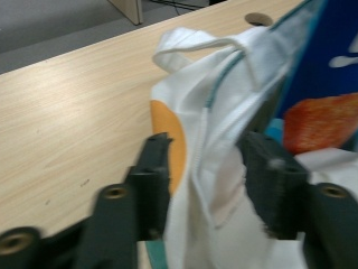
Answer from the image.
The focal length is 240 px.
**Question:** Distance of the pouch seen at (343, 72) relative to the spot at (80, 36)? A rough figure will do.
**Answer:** 142 centimeters.

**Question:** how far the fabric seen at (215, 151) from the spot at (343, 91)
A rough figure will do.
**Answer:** 10 centimeters.

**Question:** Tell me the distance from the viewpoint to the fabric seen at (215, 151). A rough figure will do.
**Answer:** 17 centimeters.

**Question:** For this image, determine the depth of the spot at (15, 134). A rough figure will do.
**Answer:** 26 centimeters.

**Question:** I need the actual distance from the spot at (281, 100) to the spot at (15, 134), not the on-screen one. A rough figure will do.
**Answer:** 26 centimeters.

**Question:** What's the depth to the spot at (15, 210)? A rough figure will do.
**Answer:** 21 centimeters.

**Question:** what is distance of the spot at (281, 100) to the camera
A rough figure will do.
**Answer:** 17 centimeters.

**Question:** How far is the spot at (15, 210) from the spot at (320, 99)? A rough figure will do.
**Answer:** 26 centimeters.

